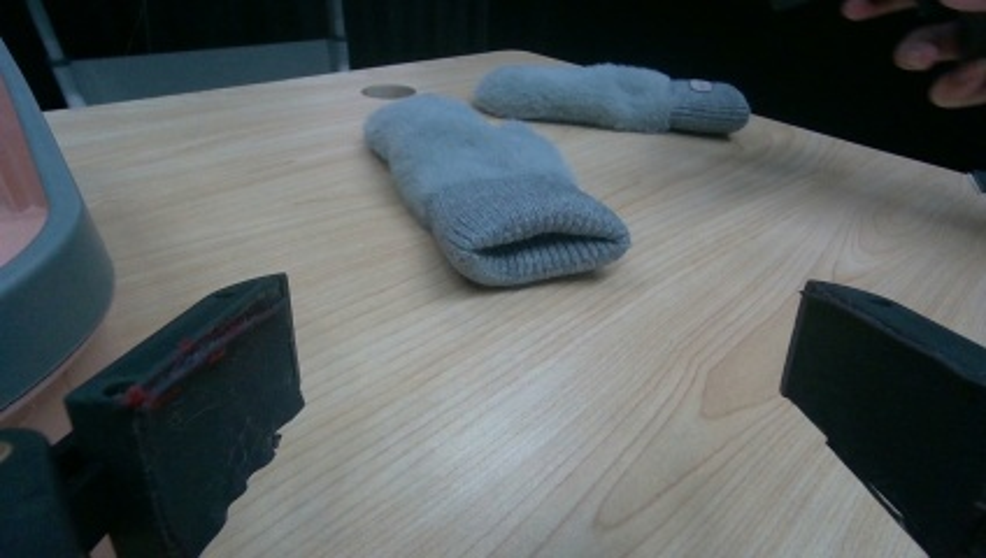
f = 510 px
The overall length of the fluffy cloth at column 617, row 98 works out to 213 millimetres.
